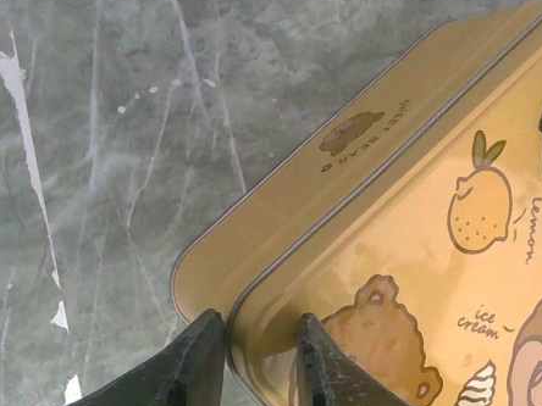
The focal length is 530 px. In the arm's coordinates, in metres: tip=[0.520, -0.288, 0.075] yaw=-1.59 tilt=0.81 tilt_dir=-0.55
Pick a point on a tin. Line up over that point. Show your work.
Tin: at (448, 206)
Spot straight below the gripper: (259, 319)
Error right in the image ≈ 0.061 m
Error up in the image ≈ 0.030 m
Image right, in the arm's axes = (cos(yaw), sin(yaw)) = (cos(-1.59), sin(-1.59)) = (-0.019, -1.000)
Image up, in the arm's axes = (-sin(yaw), cos(yaw)) = (1.000, -0.019)
Move = error right × image right + error up × image up = 0.061 × (-0.019, -1.000) + 0.030 × (1.000, -0.019) = (0.029, -0.062) m
Goal = tip + move = (0.520, -0.288) + (0.029, -0.062) = (0.549, -0.350) m
Distance to move = √(0.029² + (-0.062)²) = 0.068 m
Lined up before the move (within 0.02 m)? 0.068 ≥ 0.02, so no
